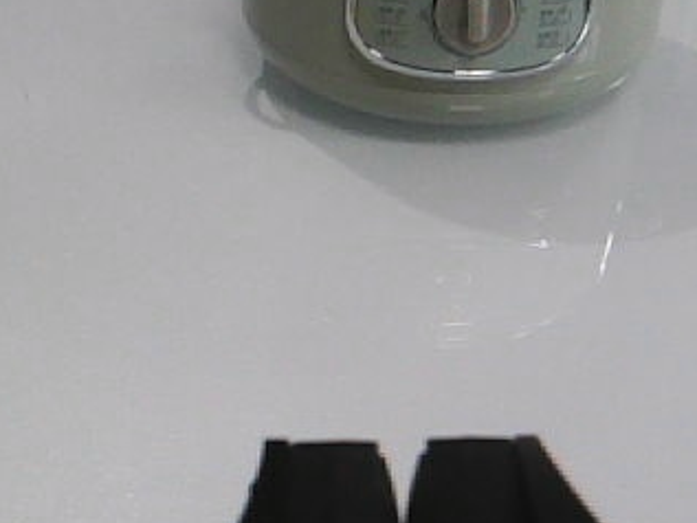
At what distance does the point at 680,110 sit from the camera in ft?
2.05

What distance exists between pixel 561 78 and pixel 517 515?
0.48m

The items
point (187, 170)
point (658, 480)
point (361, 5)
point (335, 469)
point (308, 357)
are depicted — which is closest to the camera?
point (335, 469)

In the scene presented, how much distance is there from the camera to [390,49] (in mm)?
540

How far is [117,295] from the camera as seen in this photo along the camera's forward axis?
0.49 m

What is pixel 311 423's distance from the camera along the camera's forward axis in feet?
1.39

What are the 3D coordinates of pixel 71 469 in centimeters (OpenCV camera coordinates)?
(-10.2, 7.7, 40.9)

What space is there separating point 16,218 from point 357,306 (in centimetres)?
17.8

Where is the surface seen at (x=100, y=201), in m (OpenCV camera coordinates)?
(-0.124, -0.030, 0.546)

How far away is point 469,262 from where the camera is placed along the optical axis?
504 mm

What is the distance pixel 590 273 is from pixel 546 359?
66 mm

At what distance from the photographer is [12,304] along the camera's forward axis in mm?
483

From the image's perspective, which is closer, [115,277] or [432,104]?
[115,277]

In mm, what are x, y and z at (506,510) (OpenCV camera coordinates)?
(15, 23, 101)

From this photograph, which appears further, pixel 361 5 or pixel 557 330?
pixel 361 5

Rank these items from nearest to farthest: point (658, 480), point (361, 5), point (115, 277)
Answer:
point (658, 480)
point (115, 277)
point (361, 5)

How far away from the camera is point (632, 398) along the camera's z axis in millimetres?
432

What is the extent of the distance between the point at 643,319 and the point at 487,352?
75mm

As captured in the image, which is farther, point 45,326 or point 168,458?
point 45,326

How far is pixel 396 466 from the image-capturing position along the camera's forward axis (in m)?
0.40

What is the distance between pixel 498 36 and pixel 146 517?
282 millimetres

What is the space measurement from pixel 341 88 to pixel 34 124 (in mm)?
173

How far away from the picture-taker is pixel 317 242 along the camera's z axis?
1.698ft
